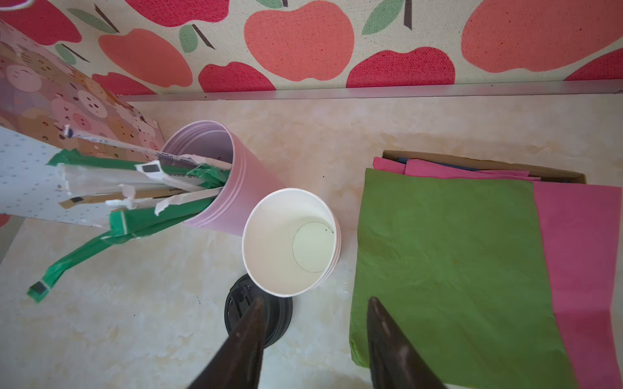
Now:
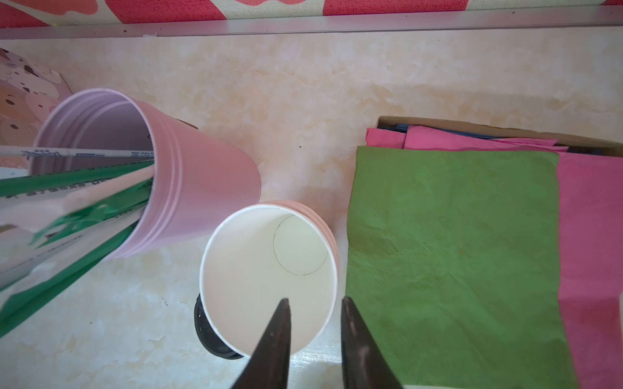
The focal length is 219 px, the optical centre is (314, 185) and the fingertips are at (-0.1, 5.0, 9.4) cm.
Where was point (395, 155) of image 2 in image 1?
[396, 178]
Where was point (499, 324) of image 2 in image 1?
[497, 329]
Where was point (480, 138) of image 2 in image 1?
[466, 170]
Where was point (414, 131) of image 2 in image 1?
[412, 162]
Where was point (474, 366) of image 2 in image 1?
[474, 367]
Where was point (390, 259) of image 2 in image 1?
[394, 263]
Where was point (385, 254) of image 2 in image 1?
[390, 259]
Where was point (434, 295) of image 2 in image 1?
[434, 298]
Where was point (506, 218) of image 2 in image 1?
[494, 233]
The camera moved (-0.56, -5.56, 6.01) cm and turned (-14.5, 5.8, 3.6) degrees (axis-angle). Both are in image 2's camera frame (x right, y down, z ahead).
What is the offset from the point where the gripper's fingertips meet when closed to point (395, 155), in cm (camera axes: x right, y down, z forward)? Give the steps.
In image 1: (396, 178)
Lens distortion: small
With the camera's turn undone = (396, 178) rotated by (14.5, -5.8, -3.6) degrees = (372, 117)
Disparity in y = 117 - 155 = -38 px
Pixels from centre = 117 - 185 = -68 px
Depth = (focal length · move down - pixels from centre · move ahead) / disparity = (219 · (-5.56) - (-68) · 6.01) / (-38) = (-1217.64 - (-408.68)) / (-38) = -808.96 / (-38) = 21.3 cm
Right of the camera ≈ 7.8 cm
Down from the camera ≈ -2.7 cm
Offset = (right, down, depth) - fingertips = (7.8, -2.7, 21.3) - (-0.1, 5.0, 9.4) = (7.9, -7.7, 11.9) cm
Would the fingertips close on that exact spot? no
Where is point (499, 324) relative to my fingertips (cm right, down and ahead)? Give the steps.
In image 1: (497, 329)
Lens distortion: small
With the camera's turn undone = (497, 329) rotated by (14.5, -5.8, -3.6) degrees = (451, 244)
Disparity in y = 244 - 324 = -80 px
Pixels from centre = 244 - 185 = 59 px
Depth = (focal length · move down - pixels from centre · move ahead) / disparity = (219 · (-5.56) - 59 · 6.01) / (-80) = (-1217.64 - 354.59) / (-80) = -1572.23 / (-80) = 19.7 cm
Right of the camera ≈ 16.7 cm
Down from the camera ≈ 11.8 cm
Offset = (right, down, depth) - fingertips = (16.7, 11.8, 19.7) - (-0.1, 5.0, 9.4) = (16.8, 6.8, 10.3) cm
Would the fingertips close on that exact spot? no
